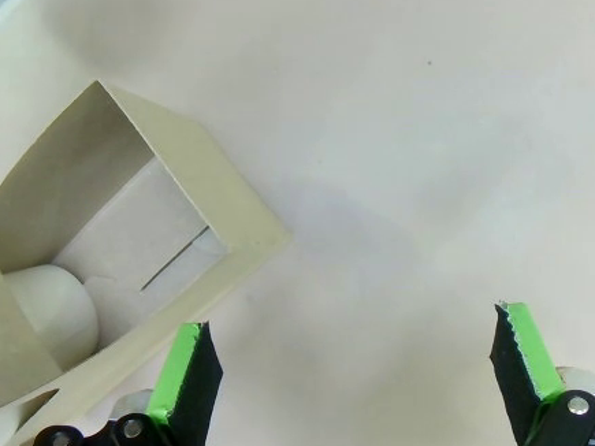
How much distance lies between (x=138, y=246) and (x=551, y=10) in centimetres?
25.6

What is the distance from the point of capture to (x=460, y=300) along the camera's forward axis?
229 millimetres

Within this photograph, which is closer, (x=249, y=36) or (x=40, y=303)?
(x=40, y=303)

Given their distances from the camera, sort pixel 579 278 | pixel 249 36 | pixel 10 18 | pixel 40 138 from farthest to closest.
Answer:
pixel 10 18, pixel 249 36, pixel 579 278, pixel 40 138

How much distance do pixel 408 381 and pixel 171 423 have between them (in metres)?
0.15

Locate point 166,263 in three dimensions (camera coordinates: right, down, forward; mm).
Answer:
(-71, 22, 263)

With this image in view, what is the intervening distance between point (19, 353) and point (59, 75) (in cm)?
19.1

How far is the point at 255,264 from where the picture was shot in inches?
8.93

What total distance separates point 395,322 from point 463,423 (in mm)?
64

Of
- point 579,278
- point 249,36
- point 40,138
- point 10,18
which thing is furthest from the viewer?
point 10,18

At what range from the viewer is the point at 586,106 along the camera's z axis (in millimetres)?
213

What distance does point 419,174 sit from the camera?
0.23 meters

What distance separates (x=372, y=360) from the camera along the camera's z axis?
23.9 centimetres

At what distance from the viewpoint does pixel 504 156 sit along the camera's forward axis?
0.734ft

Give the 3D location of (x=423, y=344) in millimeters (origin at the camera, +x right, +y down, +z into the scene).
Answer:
(61, 60, 233)

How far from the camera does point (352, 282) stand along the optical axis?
24.1 cm

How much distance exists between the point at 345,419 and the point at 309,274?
78 millimetres

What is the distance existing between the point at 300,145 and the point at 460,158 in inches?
3.14

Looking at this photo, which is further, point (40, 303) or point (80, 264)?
point (80, 264)

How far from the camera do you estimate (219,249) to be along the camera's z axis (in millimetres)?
255

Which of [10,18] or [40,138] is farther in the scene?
[10,18]

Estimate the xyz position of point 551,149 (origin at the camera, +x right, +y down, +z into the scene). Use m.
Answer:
(0.124, -0.035, 0.218)

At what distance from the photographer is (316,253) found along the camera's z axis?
0.25 meters
